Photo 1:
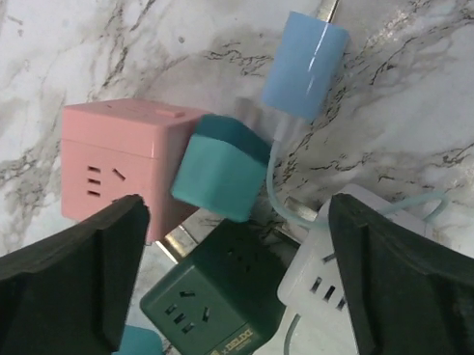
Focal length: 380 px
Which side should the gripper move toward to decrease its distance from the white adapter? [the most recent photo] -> right
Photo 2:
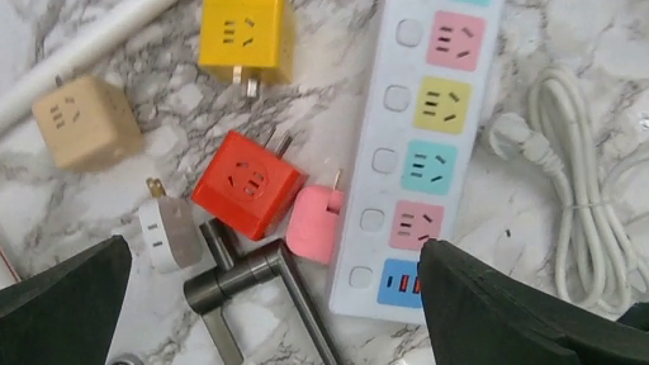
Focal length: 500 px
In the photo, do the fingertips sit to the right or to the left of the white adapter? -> right
